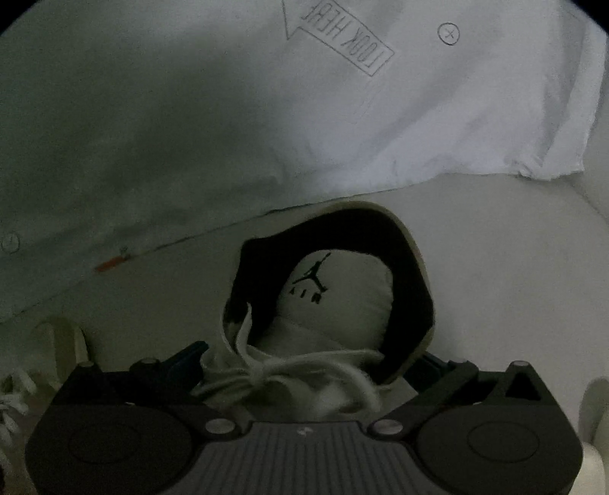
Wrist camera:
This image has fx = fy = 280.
Point 507,65 is at a depth of 208 mm.
Taking depth into account, point 147,276 and point 100,171 are 112 mm apart.
Between point 100,171 and point 528,352, the one closer to the camera is point 528,352.
Point 147,276 sits 233 mm from the camera.
In camera coordinates, point 263,167 has a depth of 264 mm.
